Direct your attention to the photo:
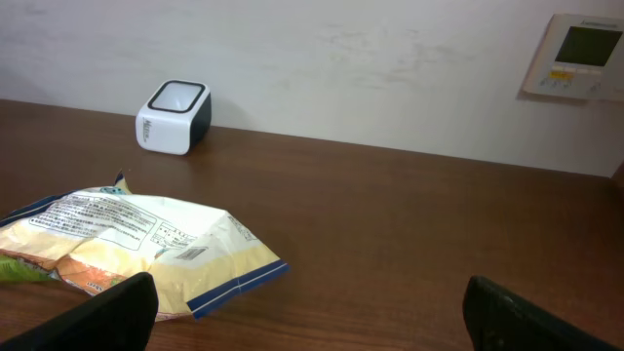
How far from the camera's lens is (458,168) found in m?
0.583

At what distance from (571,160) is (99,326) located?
0.775m

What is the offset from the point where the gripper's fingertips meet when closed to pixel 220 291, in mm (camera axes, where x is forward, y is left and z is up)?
(147, 68, -55)

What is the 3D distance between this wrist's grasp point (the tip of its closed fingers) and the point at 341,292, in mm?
232

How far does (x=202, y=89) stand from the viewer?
0.549 m

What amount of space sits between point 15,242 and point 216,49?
43.5 centimetres

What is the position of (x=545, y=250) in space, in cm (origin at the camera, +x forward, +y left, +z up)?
(40.2, -30.4, -9.7)

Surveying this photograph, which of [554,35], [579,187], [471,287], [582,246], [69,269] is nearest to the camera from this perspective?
[471,287]

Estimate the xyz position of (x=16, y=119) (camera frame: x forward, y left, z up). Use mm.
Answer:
(568, 531, 100)

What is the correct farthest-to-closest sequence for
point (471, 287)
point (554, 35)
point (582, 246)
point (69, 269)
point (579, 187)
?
point (579, 187), point (554, 35), point (582, 246), point (69, 269), point (471, 287)

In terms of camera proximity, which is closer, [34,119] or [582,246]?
[582,246]

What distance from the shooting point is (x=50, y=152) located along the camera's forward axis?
1.574 ft

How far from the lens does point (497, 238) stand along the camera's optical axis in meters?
0.414

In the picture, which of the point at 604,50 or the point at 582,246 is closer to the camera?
the point at 582,246

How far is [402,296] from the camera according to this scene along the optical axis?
0.314m

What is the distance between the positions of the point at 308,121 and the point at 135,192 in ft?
1.083

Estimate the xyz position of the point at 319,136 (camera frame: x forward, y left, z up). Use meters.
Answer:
(0.631, -0.020, 0.074)

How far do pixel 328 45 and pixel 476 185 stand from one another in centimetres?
34.7

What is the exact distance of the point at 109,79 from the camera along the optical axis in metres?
0.609

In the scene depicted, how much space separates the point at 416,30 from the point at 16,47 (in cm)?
73.6

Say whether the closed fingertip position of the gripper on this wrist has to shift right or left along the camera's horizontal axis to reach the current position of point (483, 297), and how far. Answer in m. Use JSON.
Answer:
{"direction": "right", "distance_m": 0.047}

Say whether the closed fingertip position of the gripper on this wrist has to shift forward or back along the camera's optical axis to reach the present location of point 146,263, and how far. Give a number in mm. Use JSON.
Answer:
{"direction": "forward", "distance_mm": 150}

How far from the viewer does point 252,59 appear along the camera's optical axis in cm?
56.7

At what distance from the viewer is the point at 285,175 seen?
0.492 metres

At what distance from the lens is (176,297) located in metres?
0.227

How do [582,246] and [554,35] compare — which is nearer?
[582,246]

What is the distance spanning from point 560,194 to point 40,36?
0.976m
